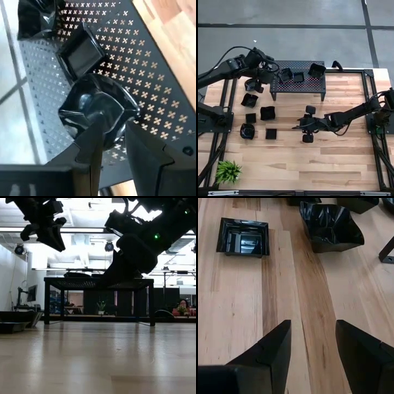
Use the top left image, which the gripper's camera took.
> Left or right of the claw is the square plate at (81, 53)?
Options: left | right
left
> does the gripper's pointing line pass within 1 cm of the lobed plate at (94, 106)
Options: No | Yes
No
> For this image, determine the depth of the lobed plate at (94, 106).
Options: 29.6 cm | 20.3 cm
20.3 cm
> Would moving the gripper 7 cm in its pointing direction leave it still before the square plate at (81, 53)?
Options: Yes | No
Yes
